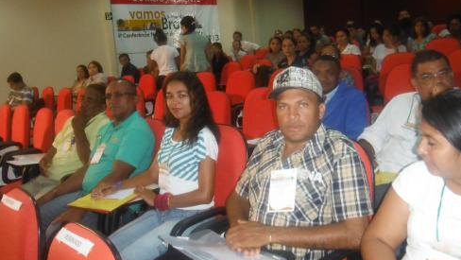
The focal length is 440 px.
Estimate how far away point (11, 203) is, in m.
1.704
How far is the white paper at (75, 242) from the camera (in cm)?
130.6
